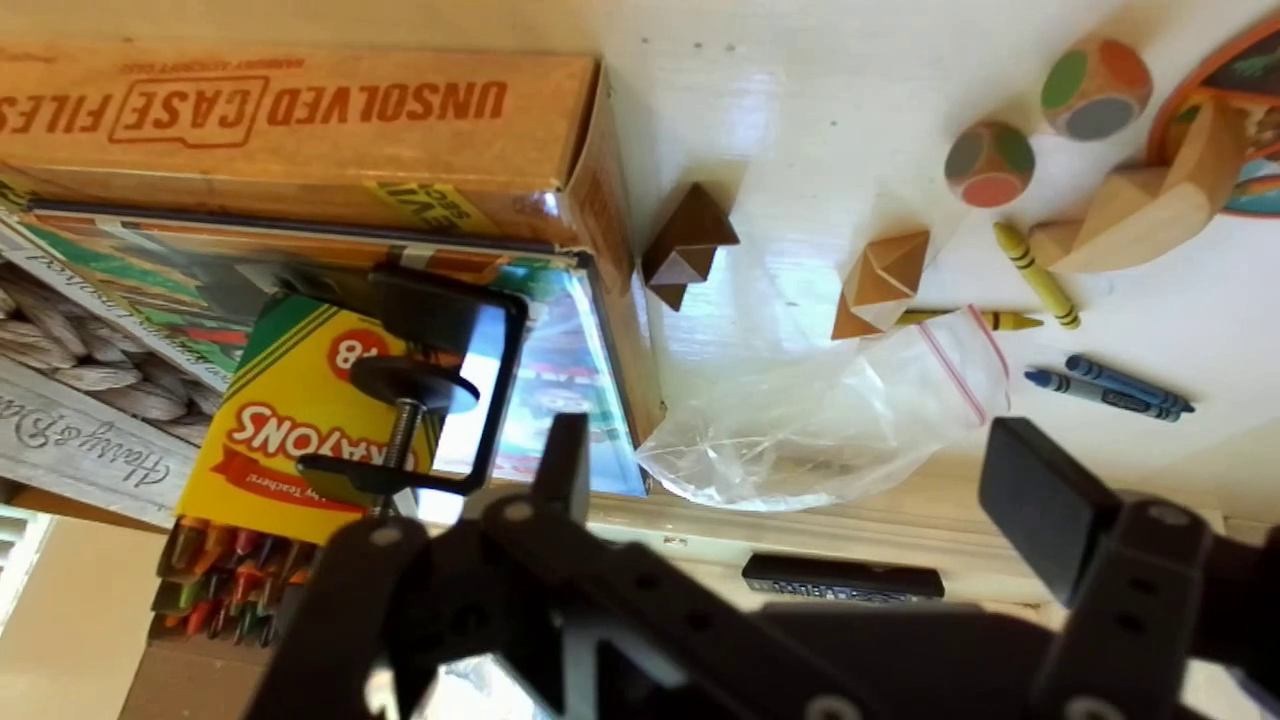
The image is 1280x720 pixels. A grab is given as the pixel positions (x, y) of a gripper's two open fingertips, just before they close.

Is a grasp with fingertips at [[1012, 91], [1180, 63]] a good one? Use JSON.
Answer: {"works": true}

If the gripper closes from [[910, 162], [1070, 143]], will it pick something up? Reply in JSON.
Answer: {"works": true}

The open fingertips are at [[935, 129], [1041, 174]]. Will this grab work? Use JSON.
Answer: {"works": true}

